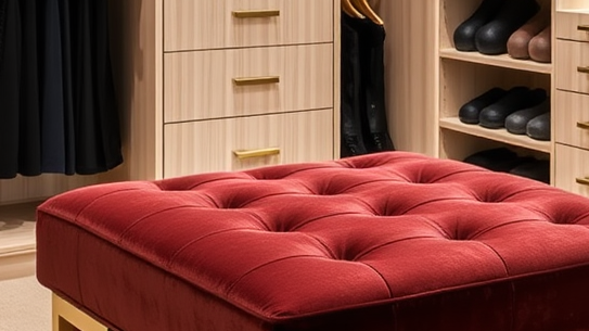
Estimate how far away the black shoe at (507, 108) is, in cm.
441.0
